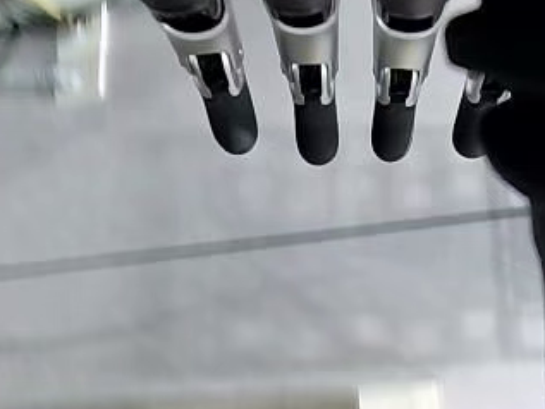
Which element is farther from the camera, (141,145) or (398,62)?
(141,145)

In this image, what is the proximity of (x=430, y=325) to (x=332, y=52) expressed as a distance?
52.9 centimetres

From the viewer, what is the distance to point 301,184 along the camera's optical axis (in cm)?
73.9

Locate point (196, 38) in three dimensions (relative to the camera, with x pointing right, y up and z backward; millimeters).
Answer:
(-17, 38, -138)

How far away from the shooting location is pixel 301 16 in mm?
141

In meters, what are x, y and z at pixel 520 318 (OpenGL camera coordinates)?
(0.292, -0.136, -0.588)

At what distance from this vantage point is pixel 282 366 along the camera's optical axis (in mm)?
668

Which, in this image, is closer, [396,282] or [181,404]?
[181,404]

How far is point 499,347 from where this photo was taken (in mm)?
586

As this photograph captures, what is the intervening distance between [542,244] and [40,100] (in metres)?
0.941

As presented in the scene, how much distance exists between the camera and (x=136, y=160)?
2.732ft

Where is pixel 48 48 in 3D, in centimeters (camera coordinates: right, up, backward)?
(-32.6, 22.8, -93.3)

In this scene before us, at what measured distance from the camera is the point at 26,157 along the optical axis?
89.2 centimetres

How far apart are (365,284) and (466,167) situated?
0.202m

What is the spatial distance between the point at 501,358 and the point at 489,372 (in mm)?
22

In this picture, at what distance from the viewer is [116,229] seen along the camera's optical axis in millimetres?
807

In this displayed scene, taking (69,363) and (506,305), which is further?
(69,363)

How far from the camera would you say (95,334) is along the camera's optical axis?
0.767 m

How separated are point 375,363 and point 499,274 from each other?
0.621ft

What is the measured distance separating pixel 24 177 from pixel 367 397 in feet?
2.593

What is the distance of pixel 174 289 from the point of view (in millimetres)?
750

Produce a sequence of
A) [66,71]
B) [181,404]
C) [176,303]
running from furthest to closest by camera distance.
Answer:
[66,71] → [176,303] → [181,404]

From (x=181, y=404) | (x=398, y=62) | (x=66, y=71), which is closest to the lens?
(x=398, y=62)
